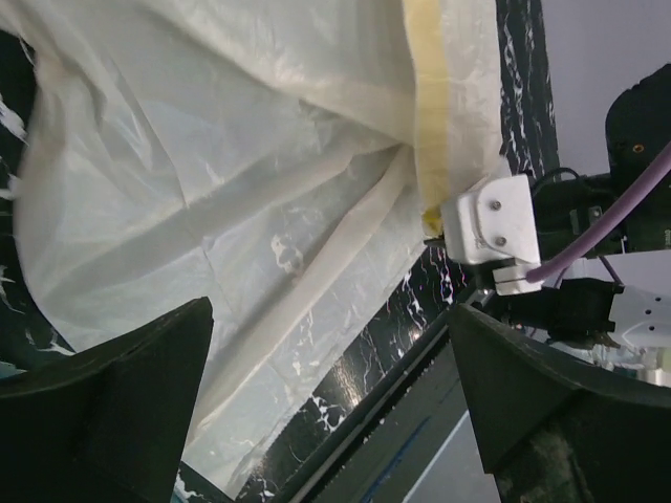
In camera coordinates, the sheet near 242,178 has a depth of 305mm.
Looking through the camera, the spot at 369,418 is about 430mm away.
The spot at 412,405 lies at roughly 477mm from the camera.
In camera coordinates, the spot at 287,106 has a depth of 326mm.
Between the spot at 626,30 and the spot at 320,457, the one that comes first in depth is the spot at 320,457.
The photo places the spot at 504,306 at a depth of 597mm.
